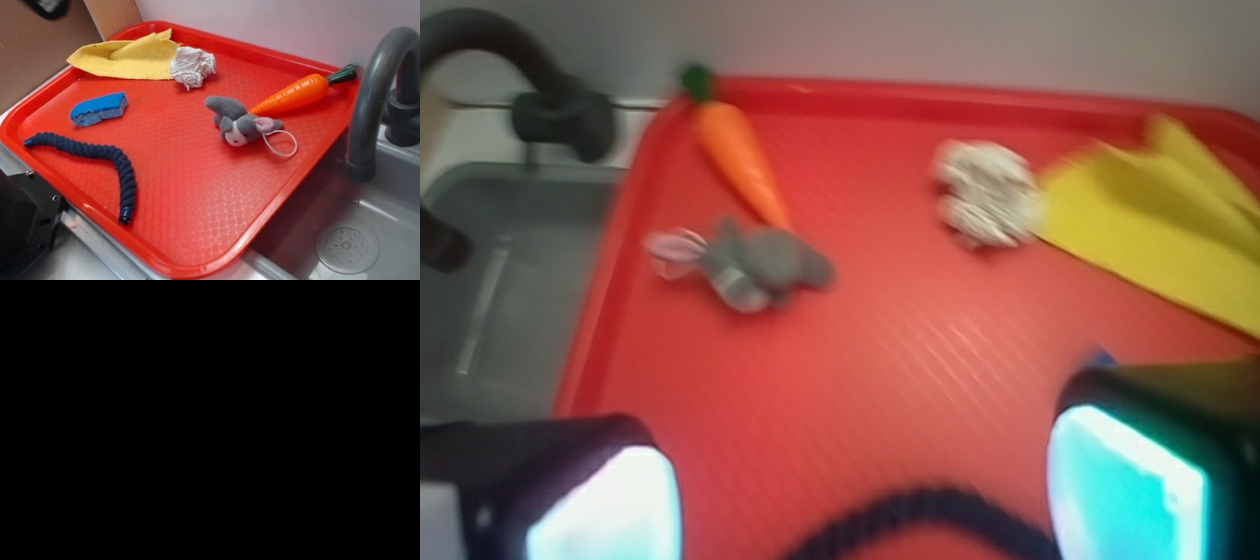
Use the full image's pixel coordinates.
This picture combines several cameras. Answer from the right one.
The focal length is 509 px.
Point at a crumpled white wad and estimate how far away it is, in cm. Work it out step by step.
Pixel: (985, 192)
Endpoints: (985, 142), (985, 246)
Apparent span = 246 − 142 = 104 px
Actual span ≈ 6.0 cm
Depth = focal length × actual span ÷ apparent span = 509 × 6.0 ÷ 104 = 29.4 cm
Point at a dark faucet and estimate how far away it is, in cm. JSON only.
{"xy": [471, 30], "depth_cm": 22.3}
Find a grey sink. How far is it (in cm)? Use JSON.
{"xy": [479, 312], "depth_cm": 28.9}
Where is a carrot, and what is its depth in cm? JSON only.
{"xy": [741, 160], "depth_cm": 29.6}
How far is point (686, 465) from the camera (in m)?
0.25
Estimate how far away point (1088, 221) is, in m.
0.29
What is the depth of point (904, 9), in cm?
28.5
